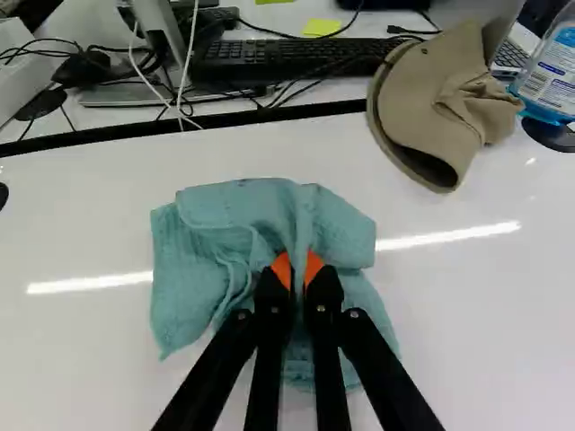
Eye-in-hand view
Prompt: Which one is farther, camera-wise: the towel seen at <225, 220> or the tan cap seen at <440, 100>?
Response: The tan cap

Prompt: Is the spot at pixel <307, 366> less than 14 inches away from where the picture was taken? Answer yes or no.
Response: Yes

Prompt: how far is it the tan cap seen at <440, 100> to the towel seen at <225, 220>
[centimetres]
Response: 34.4 centimetres

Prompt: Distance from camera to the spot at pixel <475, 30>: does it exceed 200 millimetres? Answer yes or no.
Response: Yes

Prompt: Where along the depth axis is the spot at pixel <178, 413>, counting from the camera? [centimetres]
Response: 7.8 centimetres

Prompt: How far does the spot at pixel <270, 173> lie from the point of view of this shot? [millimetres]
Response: 277 millimetres

